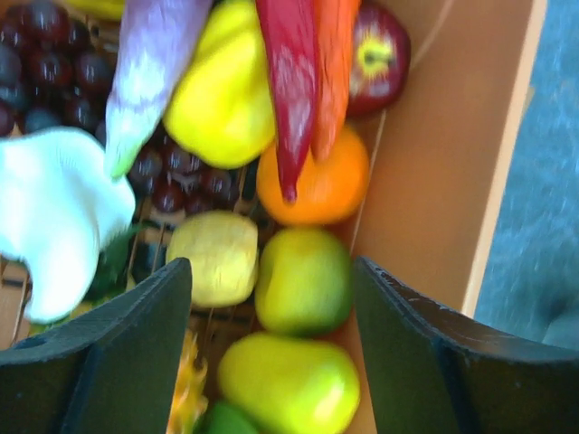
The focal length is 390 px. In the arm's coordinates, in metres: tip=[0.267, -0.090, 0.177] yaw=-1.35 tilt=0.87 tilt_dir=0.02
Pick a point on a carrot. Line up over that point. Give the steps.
Carrot: pixel (337, 80)
Where the gripper would land: (239, 245)
Error right in the image ≈ 0.045 m
Error up in the image ≈ 0.086 m
Image right, in the arm's axes = (cos(yaw), sin(yaw)) = (cos(-1.35), sin(-1.35)) = (0.219, -0.976)
Image up, in the arm's axes = (-sin(yaw), cos(yaw)) = (0.976, 0.219)
Move = error right × image right + error up × image up = 0.045 × (0.219, -0.976) + 0.086 × (0.976, 0.219) = (0.094, -0.025) m
Goal = tip + move = (0.267, -0.090) + (0.094, -0.025) = (0.361, -0.115) m
Distance to move = √(0.094² + (-0.025)²) = 0.097 m
Lined up already (within 0.02 m)? 0.097 ≥ 0.02, so no
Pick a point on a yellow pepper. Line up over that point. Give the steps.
Yellow pepper: pixel (220, 115)
Where the gripper would land: (239, 245)
Error right in the image ≈ -0.011 m
Error up in the image ≈ 0.072 m
Image right, in the arm's axes = (cos(yaw), sin(yaw)) = (cos(-1.35), sin(-1.35)) = (0.219, -0.976)
Image up, in the arm's axes = (-sin(yaw), cos(yaw)) = (0.976, 0.219)
Move = error right × image right + error up × image up = -0.011 × (0.219, -0.976) + 0.072 × (0.976, 0.219) = (0.068, 0.027) m
Goal = tip + move = (0.267, -0.090) + (0.068, 0.027) = (0.335, -0.063) m
Distance to move = √(0.068² + 0.027²) = 0.073 m
Lined up already (within 0.02 m)? 0.073 ≥ 0.02, so no
